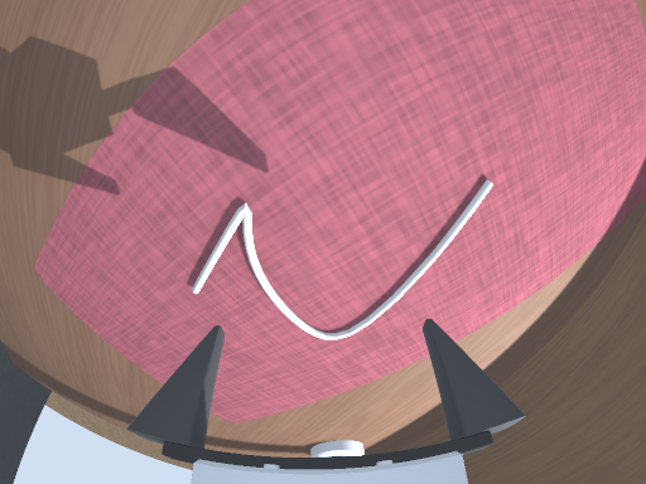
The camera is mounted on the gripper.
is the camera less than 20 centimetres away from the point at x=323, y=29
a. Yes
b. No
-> a
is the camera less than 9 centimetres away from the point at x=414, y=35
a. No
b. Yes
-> a
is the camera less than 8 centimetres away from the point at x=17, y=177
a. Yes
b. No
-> b
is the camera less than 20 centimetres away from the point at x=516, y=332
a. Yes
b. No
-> b
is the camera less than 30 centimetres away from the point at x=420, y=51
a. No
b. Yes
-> b
